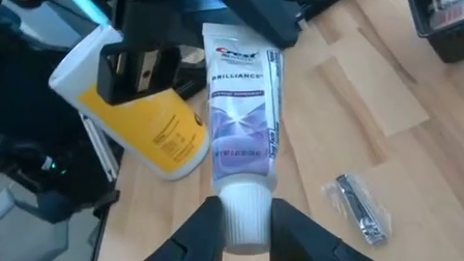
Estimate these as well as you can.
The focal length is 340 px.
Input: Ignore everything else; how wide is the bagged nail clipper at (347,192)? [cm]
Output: 2.9 centimeters or so.
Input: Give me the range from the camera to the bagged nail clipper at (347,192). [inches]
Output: The depth is 12.2 inches.
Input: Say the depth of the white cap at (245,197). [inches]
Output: The depth is 3.9 inches.
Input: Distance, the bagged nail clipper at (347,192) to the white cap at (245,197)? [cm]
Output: Looks like 23.9 centimeters.
